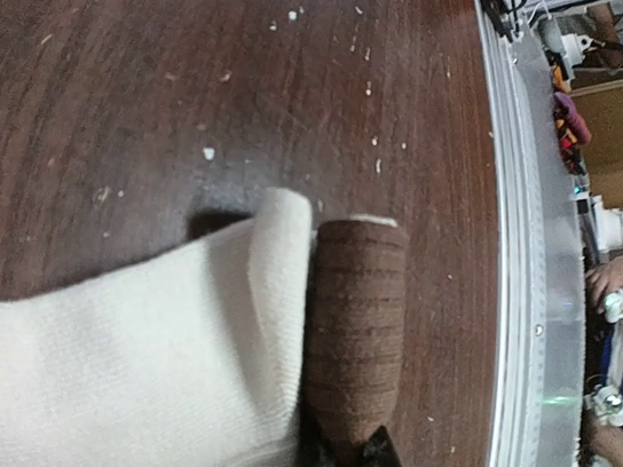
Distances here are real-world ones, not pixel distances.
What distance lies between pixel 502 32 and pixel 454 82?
20.8cm

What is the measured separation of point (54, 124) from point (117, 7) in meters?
0.032

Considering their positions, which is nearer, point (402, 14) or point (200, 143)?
point (200, 143)

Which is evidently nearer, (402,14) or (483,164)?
(402,14)

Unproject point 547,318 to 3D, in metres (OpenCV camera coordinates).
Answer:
(0.220, 0.080, 0.307)

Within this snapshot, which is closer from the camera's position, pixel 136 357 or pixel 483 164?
pixel 136 357

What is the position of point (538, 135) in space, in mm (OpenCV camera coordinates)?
(264, -117, 387)

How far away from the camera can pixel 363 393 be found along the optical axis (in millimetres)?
79

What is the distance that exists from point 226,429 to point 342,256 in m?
0.045

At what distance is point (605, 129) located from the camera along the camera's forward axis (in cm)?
202.8

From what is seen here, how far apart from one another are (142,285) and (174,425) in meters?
0.028

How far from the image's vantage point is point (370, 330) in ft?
0.265

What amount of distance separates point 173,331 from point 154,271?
12 mm

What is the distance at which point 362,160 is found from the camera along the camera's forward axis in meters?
0.129

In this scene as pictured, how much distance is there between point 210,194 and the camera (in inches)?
3.38

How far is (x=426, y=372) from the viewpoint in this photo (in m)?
0.144

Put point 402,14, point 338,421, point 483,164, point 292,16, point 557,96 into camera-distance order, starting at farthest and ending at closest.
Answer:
point 557,96 → point 483,164 → point 402,14 → point 292,16 → point 338,421

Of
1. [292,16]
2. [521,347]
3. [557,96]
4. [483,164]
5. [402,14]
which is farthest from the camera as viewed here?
[557,96]

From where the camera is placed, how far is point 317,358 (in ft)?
0.266

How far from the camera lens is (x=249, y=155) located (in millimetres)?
95

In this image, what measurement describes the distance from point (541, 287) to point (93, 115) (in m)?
0.339

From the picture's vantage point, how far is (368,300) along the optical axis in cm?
8.1

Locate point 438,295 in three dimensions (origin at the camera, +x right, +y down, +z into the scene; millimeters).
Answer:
(54, 27, 157)
